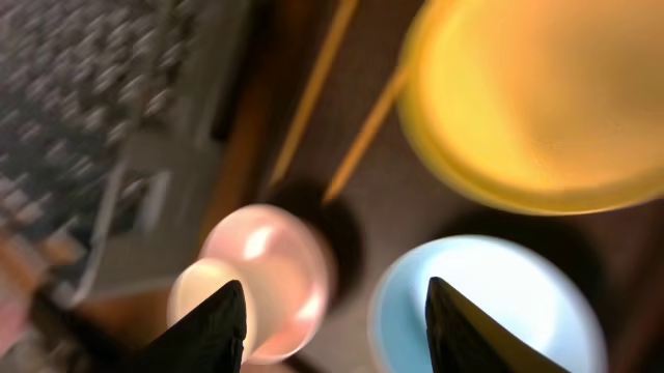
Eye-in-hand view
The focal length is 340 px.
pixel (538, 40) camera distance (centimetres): 22.3
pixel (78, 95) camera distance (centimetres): 44.5
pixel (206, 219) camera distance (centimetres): 35.6
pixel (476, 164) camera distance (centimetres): 23.7
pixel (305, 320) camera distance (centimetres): 25.5
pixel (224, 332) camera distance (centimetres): 8.0
